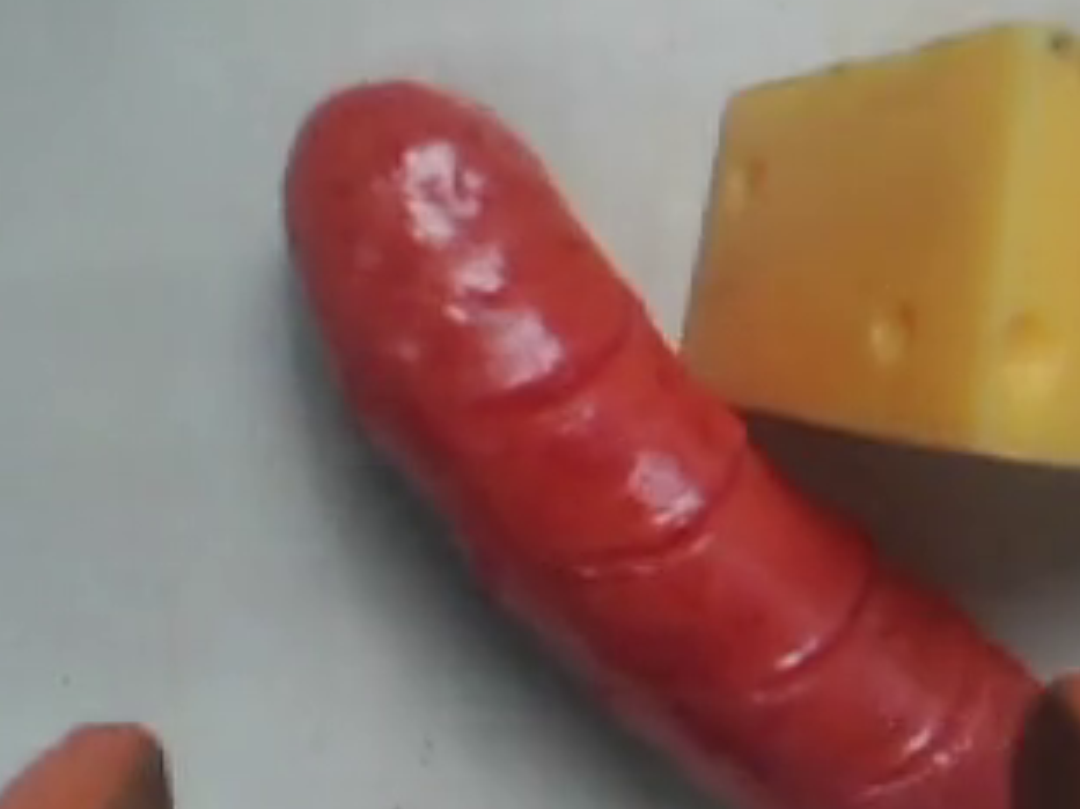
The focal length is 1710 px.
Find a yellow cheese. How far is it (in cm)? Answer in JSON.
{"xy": [1060, 251], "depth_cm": 13.9}
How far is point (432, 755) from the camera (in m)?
0.169
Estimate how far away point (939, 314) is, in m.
0.140
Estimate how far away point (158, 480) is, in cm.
16.9
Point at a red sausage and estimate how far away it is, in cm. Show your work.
Position in the image: (626, 529)
Edge pixels: (523, 618), (737, 415)
Span in pixels = sqrt((737 - 523)**2 + (618 - 415)**2) = 295 px
Physical span ~ 2.7 cm
Distance = focal length * physical span / span in pixels = 1710 * 2.7 / 295 = 15.7 cm
